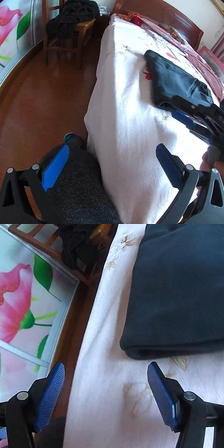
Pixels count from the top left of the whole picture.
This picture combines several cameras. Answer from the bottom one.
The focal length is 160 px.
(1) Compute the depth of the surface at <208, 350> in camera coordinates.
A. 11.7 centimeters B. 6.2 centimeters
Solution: A
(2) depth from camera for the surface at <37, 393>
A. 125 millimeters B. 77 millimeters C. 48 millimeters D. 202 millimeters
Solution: B
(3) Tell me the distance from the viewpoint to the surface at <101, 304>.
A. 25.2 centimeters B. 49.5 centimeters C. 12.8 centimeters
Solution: A
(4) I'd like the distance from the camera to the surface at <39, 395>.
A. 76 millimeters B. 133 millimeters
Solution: A
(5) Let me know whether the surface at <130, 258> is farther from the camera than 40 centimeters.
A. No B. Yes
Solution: A
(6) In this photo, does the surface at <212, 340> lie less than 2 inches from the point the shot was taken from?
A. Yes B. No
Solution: B
